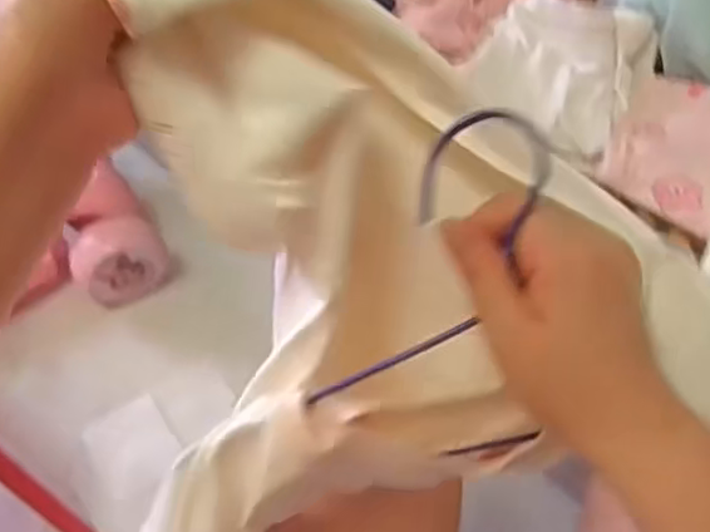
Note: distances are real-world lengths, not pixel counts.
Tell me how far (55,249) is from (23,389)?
0.587ft

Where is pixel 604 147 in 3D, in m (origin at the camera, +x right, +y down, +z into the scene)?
(0.206, -0.098, 0.638)

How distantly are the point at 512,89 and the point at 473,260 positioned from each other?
38.8 centimetres

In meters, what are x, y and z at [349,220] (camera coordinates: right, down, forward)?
(-0.002, -0.019, 0.329)

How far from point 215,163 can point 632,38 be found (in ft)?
1.627

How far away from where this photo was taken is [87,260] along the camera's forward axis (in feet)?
3.333

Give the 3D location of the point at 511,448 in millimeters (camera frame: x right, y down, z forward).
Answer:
(76, 89, 375)

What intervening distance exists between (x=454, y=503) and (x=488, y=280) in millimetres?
259

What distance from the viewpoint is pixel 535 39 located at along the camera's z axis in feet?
2.296

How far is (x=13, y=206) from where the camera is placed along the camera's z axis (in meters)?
0.277

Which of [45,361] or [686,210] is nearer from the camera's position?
[686,210]

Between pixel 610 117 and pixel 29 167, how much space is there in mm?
505

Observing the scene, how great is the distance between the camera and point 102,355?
3.445 feet

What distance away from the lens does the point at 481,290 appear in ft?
1.013

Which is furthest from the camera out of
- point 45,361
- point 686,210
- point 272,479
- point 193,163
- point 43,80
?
point 45,361

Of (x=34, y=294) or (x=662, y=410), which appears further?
(x=34, y=294)

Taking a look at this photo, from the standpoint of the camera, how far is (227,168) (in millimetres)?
310

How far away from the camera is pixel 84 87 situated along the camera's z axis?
0.287 metres

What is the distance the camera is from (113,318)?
1071mm

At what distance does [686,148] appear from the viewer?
0.638m

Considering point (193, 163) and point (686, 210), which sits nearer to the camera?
point (193, 163)

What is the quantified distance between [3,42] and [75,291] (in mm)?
839

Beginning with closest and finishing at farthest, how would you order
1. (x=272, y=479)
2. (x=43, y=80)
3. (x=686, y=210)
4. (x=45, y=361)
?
(x=43, y=80) → (x=272, y=479) → (x=686, y=210) → (x=45, y=361)
